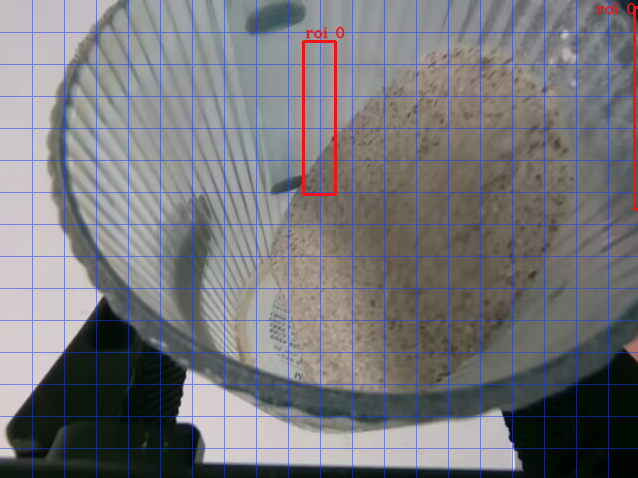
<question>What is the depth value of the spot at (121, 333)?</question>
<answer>7.9 centimeters</answer>
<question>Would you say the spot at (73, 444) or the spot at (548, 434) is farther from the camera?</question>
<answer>The spot at (548, 434)</answer>
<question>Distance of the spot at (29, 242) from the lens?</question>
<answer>28.6 centimeters</answer>
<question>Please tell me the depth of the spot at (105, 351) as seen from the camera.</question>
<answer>7.5 centimeters</answer>
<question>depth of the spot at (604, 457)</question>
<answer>6.9 centimeters</answer>
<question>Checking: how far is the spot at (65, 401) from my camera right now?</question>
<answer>6.7 centimeters</answer>
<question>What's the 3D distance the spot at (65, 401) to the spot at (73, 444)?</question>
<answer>1.1 centimeters</answer>
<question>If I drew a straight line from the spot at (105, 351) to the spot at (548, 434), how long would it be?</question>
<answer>8.2 centimeters</answer>
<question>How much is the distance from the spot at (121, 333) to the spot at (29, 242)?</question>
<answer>26.4 centimeters</answer>
